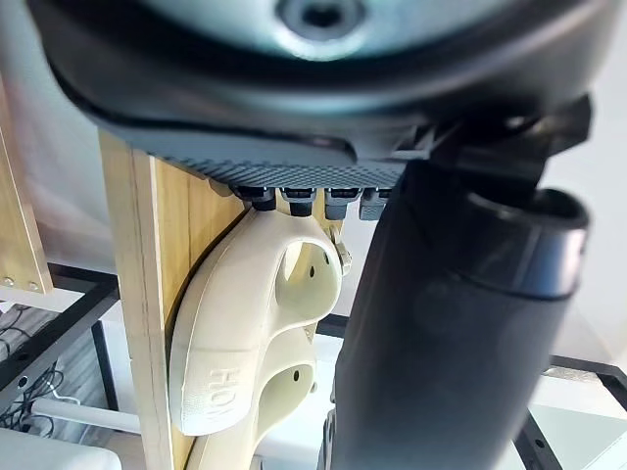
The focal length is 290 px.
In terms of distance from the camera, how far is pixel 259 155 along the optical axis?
0.070 m

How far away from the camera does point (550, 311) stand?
0.149 ft

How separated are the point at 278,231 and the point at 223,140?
0.087 m

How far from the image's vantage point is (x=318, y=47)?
49 mm

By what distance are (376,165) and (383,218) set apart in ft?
0.044

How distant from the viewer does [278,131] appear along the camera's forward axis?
0.197 ft

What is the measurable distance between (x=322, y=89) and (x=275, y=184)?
1.65 inches

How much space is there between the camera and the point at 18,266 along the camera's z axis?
0.339 metres

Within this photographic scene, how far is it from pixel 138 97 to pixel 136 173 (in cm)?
2.4

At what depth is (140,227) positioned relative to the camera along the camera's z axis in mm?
81

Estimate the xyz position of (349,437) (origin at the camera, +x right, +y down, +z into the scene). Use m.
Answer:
(0.005, 0.043, 0.068)

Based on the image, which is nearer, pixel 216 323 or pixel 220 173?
pixel 220 173

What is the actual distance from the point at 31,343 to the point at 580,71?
432mm

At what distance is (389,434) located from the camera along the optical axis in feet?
0.191

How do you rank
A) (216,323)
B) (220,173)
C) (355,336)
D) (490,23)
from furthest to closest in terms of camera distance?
(216,323), (220,173), (355,336), (490,23)

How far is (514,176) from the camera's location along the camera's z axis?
0.050m

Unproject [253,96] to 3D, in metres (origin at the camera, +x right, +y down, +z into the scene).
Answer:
(-0.013, -0.028, 0.054)

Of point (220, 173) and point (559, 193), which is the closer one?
point (559, 193)

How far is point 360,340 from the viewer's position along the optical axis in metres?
0.063

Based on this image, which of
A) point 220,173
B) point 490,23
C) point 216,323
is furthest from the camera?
point 216,323

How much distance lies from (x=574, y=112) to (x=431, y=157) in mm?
27

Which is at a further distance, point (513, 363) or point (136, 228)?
point (136, 228)

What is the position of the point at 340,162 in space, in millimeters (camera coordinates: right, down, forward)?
(3, -20, 67)
